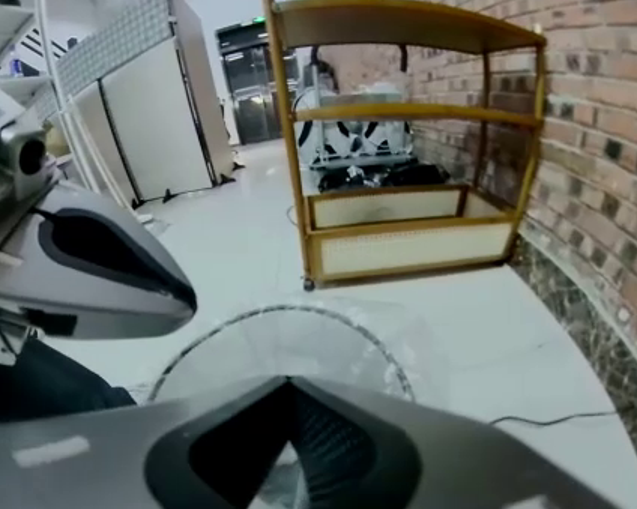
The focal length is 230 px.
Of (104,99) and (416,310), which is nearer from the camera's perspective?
(416,310)

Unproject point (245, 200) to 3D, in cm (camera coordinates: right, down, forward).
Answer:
(-46.9, -35.9, 141.8)

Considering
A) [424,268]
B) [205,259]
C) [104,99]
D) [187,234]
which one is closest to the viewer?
[424,268]

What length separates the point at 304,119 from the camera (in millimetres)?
408

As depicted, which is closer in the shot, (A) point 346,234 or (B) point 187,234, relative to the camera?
(A) point 346,234

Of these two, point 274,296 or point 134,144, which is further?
point 134,144

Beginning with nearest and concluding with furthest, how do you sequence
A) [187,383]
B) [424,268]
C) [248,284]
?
[187,383], [424,268], [248,284]

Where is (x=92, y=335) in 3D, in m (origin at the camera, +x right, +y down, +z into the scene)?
(-0.110, 0.039, 0.075)

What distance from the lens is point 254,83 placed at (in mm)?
4113

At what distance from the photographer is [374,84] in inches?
44.76

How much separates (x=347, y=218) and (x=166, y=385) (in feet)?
2.489

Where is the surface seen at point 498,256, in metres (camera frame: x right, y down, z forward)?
(0.560, -0.003, 0.626)

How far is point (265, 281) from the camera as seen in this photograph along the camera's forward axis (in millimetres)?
702

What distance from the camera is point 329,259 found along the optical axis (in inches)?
23.19

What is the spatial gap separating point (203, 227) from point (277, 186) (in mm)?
648

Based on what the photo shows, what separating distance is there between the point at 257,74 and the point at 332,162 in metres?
4.502

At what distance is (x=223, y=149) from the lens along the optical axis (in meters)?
2.033

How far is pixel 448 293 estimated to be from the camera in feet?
1.952

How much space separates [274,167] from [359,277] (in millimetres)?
1858

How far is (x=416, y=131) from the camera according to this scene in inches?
47.44

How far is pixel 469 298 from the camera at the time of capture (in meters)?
0.572

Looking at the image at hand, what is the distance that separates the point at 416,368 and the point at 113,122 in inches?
105.63

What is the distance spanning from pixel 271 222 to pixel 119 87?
6.351ft
